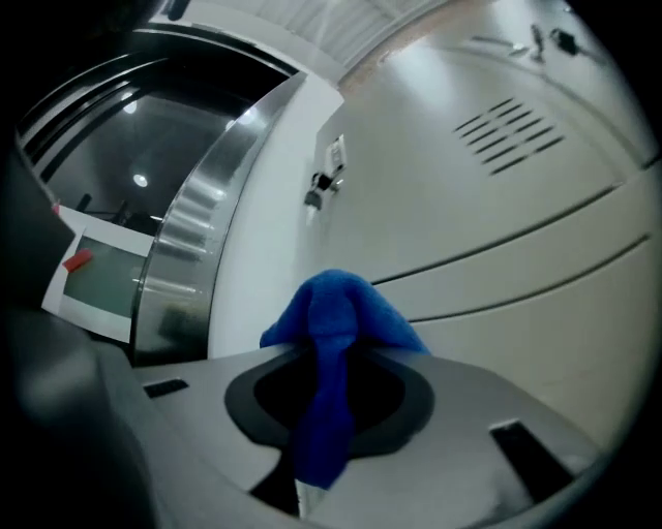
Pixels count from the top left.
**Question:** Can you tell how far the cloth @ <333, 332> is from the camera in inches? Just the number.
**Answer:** 3.6

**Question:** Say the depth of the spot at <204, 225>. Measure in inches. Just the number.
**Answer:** 6.0

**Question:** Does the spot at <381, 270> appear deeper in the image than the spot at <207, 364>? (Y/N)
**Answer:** Y

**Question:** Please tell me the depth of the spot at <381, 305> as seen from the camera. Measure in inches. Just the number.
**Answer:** 3.7

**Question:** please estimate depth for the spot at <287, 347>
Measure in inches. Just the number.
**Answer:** 3.3

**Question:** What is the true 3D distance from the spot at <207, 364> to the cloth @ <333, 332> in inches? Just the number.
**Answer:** 2.7

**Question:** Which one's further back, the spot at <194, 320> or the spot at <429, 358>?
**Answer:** spot at <194, 320>

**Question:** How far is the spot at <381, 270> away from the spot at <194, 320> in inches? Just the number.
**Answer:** 7.3

